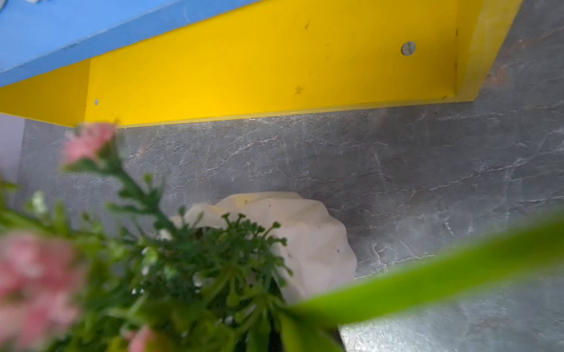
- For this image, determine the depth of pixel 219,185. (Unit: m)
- 0.273m.
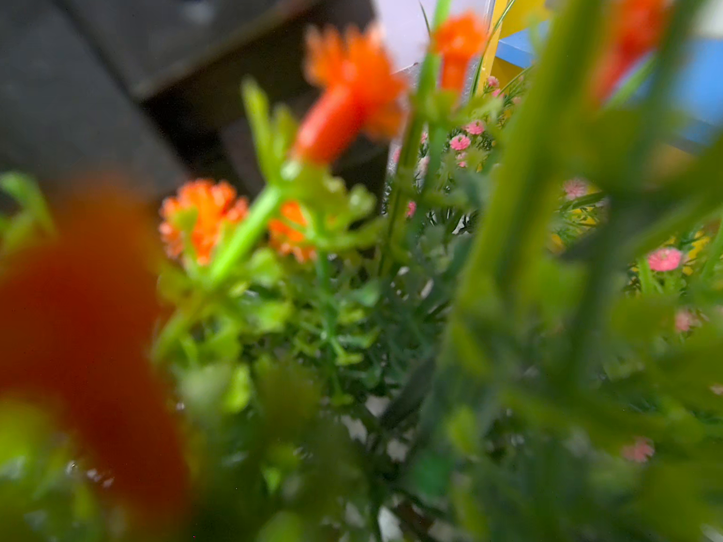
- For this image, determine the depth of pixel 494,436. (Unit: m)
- 0.063m.
